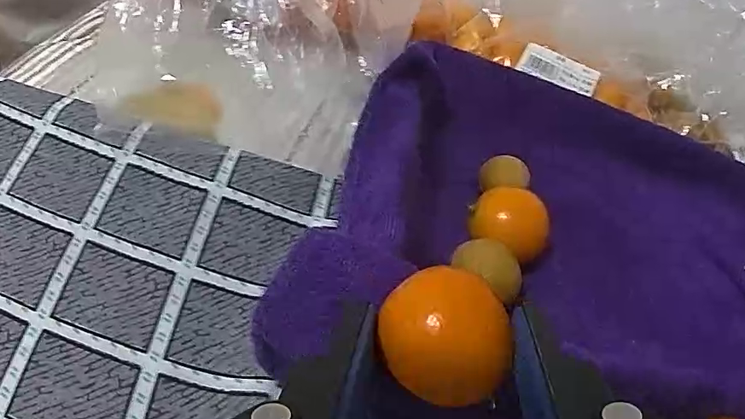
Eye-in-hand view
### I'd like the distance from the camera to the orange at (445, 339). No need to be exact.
The camera is 4 inches from the orange at (445, 339).

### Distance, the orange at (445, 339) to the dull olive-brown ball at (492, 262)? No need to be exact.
~3 inches

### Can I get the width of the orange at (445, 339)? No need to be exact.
About 1 inch.

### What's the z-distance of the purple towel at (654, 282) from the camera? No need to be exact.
That's 10 inches.

